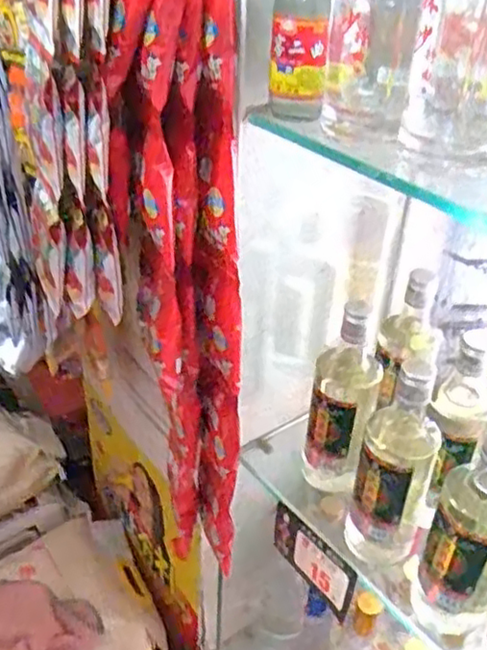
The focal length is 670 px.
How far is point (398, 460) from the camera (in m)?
0.58
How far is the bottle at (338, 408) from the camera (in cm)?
68.1
